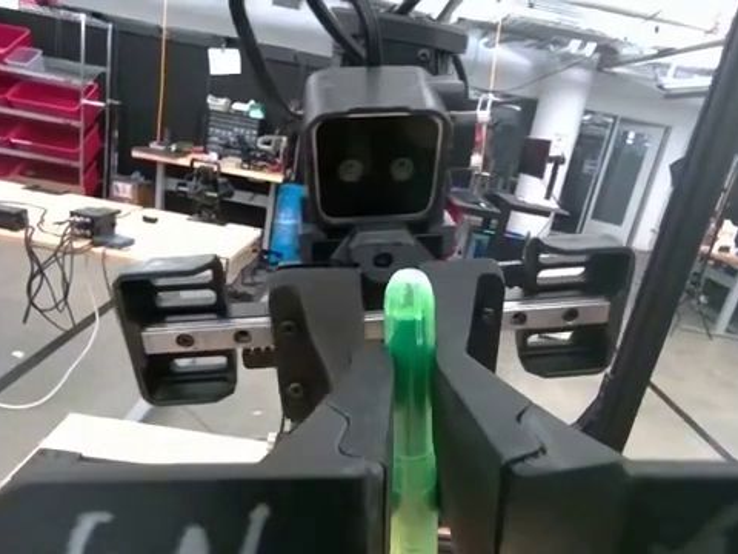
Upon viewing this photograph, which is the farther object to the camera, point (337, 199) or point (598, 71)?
point (598, 71)

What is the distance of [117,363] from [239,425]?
0.80 meters

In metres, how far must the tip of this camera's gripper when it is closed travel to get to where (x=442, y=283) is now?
0.06

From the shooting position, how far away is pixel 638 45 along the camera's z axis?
489.6 centimetres

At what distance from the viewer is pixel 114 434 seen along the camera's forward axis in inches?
30.10

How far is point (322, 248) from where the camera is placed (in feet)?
0.62

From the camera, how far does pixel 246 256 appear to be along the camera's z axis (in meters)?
2.17

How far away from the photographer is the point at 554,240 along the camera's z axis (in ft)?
0.61

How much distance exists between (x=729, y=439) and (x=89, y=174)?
4.97m

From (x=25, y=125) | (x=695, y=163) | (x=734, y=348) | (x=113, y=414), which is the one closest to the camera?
(x=695, y=163)

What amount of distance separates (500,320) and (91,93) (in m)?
5.06

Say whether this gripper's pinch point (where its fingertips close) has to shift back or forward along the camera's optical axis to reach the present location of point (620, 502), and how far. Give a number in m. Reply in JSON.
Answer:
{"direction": "back", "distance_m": 0.072}

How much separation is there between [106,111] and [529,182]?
3.72 m

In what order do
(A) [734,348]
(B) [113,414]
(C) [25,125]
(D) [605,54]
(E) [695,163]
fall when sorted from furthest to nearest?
(D) [605,54]
(A) [734,348]
(C) [25,125]
(B) [113,414]
(E) [695,163]

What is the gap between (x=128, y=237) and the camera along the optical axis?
1919 mm

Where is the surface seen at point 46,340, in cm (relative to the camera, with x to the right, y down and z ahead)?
(-171.3, 34.0, 262.1)

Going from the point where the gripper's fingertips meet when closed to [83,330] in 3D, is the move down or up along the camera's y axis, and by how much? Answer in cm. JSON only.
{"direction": "down", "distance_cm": 28.0}

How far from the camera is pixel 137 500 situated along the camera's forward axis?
0.115 ft

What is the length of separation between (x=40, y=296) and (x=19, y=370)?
0.53 metres

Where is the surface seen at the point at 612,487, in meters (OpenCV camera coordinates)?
(0.019, 0.017, 0.039)

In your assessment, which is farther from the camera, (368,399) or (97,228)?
(97,228)

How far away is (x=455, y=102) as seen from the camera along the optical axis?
0.600 ft

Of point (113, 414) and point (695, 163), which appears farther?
point (113, 414)

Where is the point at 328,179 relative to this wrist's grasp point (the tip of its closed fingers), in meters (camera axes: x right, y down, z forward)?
(-0.025, -0.055, 0.070)

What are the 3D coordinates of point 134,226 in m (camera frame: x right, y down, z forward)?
(-0.994, -0.211, 2.104)

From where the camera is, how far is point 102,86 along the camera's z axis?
4.41 meters

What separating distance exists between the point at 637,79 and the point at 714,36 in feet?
2.38
